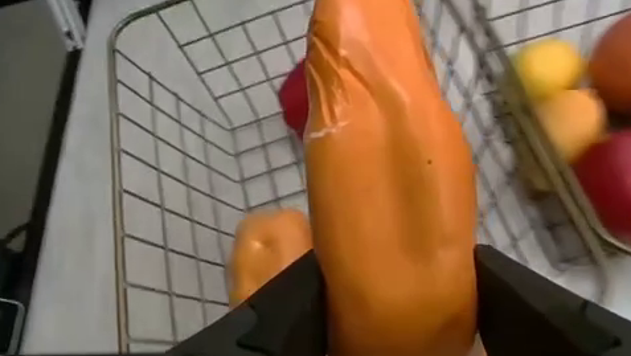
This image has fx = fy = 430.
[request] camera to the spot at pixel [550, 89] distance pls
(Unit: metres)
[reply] 0.300 metres
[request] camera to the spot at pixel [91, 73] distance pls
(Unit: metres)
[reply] 0.503 metres
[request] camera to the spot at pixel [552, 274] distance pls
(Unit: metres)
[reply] 0.282 metres
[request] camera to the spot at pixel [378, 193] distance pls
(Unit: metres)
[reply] 0.086 metres
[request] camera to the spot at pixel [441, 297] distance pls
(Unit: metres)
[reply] 0.084 metres
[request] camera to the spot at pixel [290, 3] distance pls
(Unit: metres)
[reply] 0.474 metres
